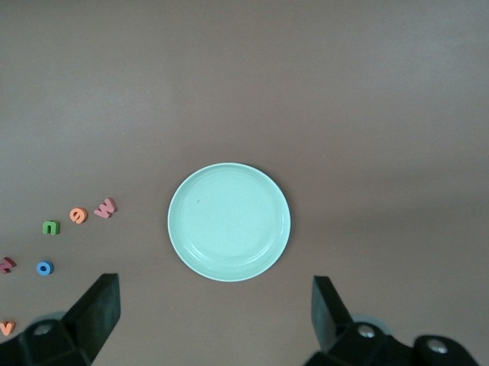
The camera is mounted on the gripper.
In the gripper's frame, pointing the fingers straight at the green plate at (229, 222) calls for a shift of 0.004 m left and 0.082 m down.
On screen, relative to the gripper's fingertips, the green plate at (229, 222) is higher.
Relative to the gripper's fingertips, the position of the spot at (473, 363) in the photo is lower.
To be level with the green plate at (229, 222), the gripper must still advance 0.378 m.
